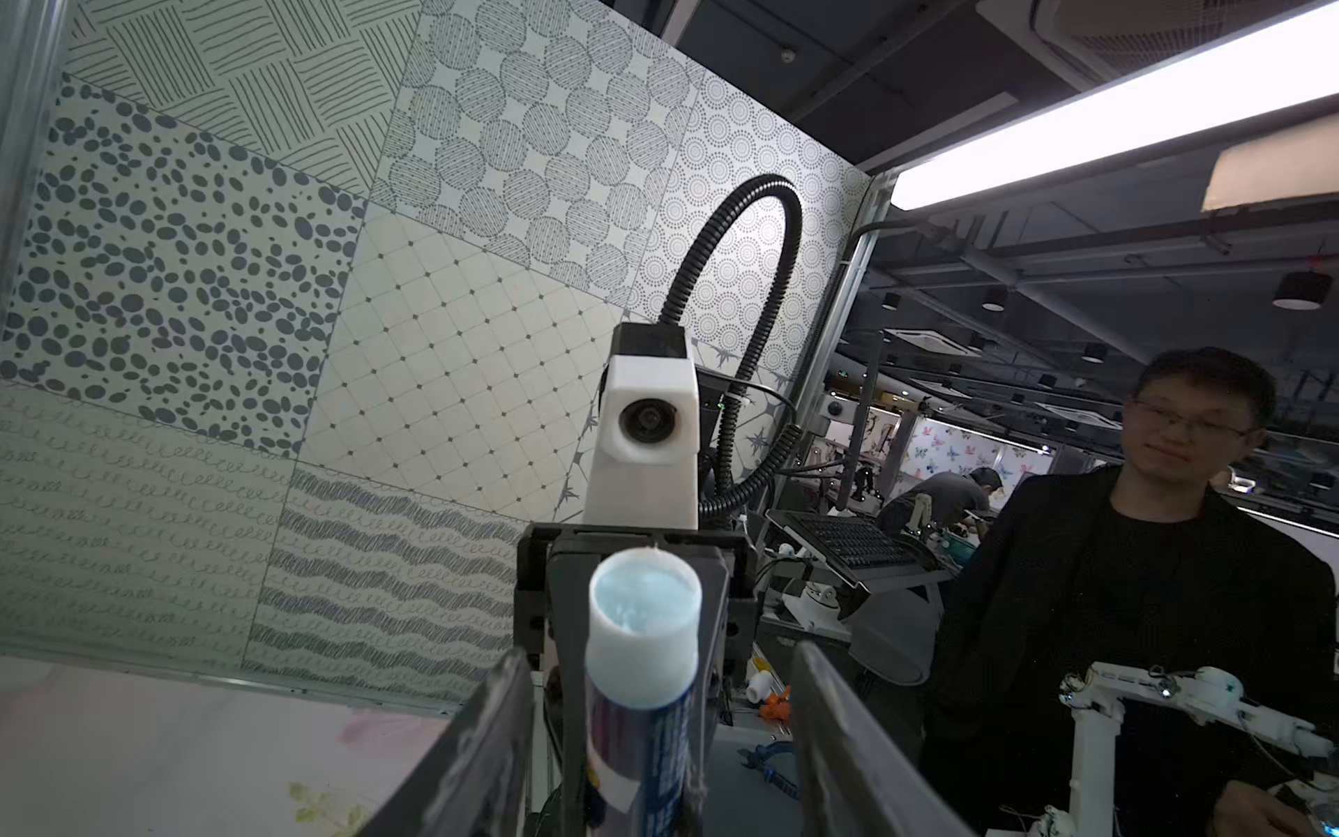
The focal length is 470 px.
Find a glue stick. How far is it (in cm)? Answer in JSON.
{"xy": [644, 582], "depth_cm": 10.3}
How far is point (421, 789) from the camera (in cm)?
6.4
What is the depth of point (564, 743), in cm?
12.5
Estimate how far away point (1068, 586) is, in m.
0.873
